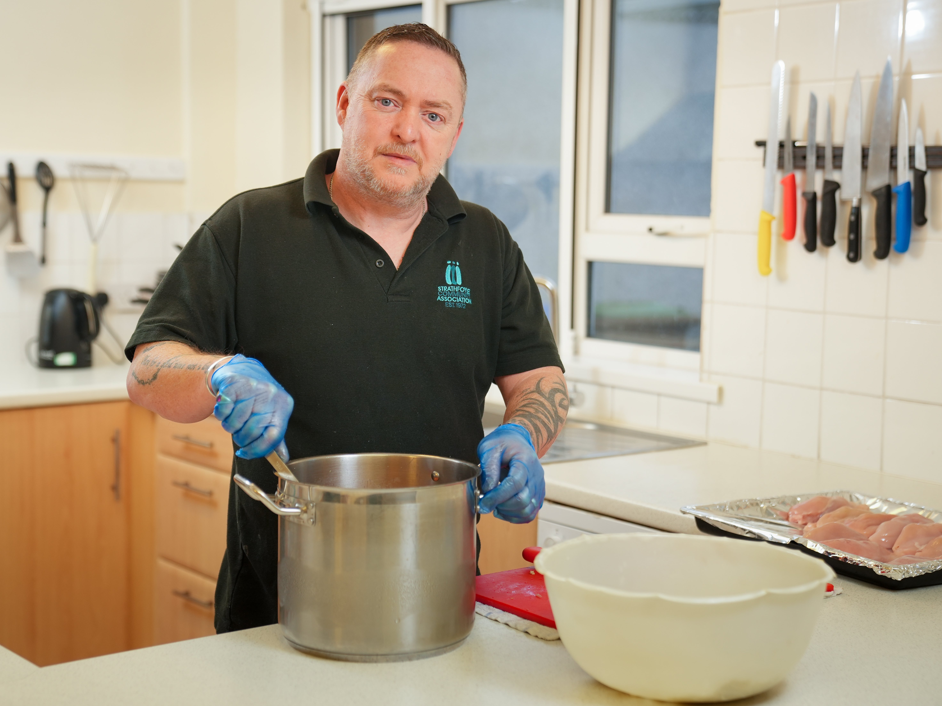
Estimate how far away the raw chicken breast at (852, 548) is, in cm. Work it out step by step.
Edge pixels: (825, 540), (891, 560)
Actual span parallel to the image plane ≈ 9.4 cm
Span in the image = sqrt((891 - 825)^2 + (560 - 540)^2) = 69 px
Focal length ≈ 1010 px
Distance from the camera = focal length * actual span / span in the image = 1010 * 9.4 / 69 = 137.6 cm
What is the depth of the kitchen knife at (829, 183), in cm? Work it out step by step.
Edge pixels: (830, 105), (822, 243)
Actual span parallel to the image plane ≈ 28.1 cm
Span in the image = sqrt((830 - 822)^2 + (243 - 105)^2) = 138 px
Distance from the camera = focal length * actual span / span in the image = 1010 * 28.1 / 138 = 205.7 cm
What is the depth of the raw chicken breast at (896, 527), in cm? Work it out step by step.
Edge pixels: (869, 540), (933, 522)
Actual span parallel to the image plane ≈ 9.6 cm
Span in the image = sqrt((933 - 869)^2 + (540 - 522)^2) = 66 px
Distance from the camera = focal length * actual span / span in the image = 1010 * 9.6 / 66 = 146.9 cm
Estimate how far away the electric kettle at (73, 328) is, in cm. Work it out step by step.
Edge pixels: (69, 288), (69, 367)
Actual span parallel to the image plane ≈ 23.2 cm
Span in the image = 367 - 288 = 79 px
Distance from the camera = focal length * actual span / span in the image = 1010 * 23.2 / 79 = 296.6 cm
